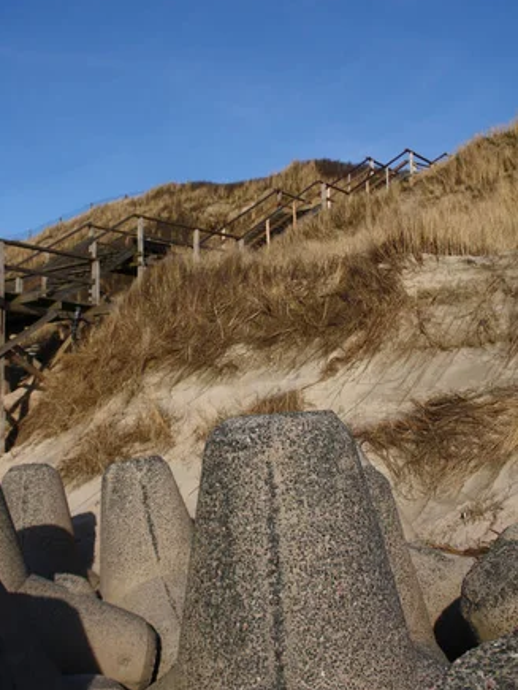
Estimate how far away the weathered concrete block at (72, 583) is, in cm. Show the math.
Opposite edges: (53, 579), (95, 590)
True size ≈ 35.1 cm
Size in the image = √((95 − 53)² + (590 − 579)²) = 43 px
Focal length ≈ 1100 px
Distance from the camera = focal length × true size ÷ size in the image = 1100 × 35.1 ÷ 43 = 897.9 cm
